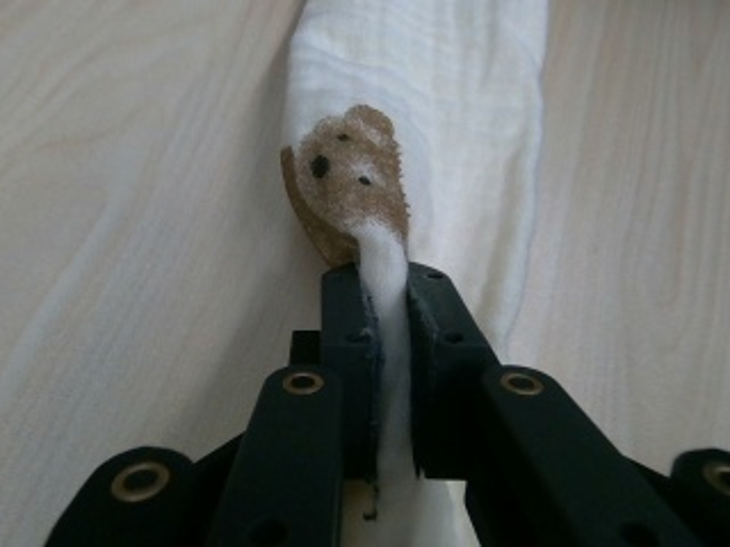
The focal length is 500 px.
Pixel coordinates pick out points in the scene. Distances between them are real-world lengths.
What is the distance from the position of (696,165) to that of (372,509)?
6.48 inches

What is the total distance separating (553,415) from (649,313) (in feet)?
0.345

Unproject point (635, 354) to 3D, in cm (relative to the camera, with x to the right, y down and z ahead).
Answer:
(7.7, 2.3, 14.6)

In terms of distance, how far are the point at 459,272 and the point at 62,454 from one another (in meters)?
0.102

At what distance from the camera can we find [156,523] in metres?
0.051

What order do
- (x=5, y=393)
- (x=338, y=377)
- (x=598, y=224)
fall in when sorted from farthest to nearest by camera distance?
1. (x=598, y=224)
2. (x=5, y=393)
3. (x=338, y=377)

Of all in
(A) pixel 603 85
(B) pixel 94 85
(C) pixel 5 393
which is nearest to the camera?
(C) pixel 5 393

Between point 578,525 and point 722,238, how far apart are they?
0.157m

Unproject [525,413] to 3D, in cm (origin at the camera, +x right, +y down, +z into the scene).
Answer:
(2.1, 1.8, 6.6)

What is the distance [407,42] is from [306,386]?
126 mm

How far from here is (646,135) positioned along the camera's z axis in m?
0.176

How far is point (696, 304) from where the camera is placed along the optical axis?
0.514 feet

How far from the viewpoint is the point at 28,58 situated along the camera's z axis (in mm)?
137

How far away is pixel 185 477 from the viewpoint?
0.057 metres

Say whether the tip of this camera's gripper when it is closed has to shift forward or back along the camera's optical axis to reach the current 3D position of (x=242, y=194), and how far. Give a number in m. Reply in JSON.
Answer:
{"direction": "forward", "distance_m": 0.023}

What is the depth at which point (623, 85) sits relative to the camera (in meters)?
0.182

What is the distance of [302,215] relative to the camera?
4.35 inches

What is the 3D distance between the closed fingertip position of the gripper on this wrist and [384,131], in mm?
44

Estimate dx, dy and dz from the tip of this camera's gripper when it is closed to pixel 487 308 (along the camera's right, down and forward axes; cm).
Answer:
(2.6, 0.1, 0.8)

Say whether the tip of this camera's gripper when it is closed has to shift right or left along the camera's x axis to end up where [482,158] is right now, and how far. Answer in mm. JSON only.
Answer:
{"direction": "right", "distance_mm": 31}

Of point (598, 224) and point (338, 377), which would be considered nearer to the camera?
point (338, 377)

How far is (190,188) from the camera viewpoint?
13.4cm

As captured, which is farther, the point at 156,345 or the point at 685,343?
the point at 685,343

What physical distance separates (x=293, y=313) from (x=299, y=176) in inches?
1.46

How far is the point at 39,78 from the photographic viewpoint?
13.5 centimetres

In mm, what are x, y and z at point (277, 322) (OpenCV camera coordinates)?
(-23, 13, 127)
